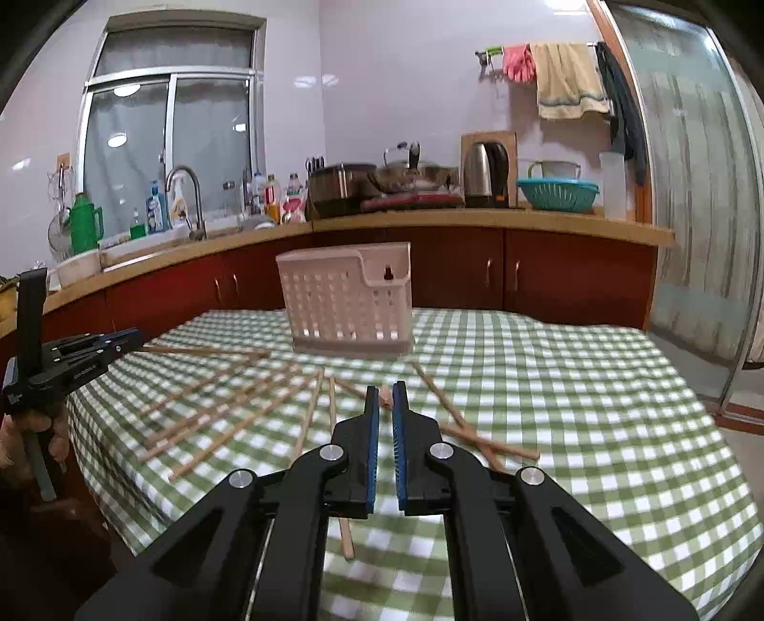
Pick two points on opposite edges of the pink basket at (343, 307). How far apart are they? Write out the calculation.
Physical size ≈ 14.7 cm
Opposite edges: (343, 246), (348, 353)
Apparent size = sqrt((348 - 343)^2 + (353 - 246)^2) = 107 px
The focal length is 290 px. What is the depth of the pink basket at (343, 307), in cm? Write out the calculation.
Depth = focal length * physical size / apparent size = 290 * 14.7 / 107 = 39.8 cm
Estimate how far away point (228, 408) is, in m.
0.299
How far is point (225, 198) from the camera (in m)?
1.372
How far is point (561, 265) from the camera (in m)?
0.555
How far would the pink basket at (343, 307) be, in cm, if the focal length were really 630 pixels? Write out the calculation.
Depth = focal length * physical size / apparent size = 630 * 14.7 / 107 = 86.6 cm
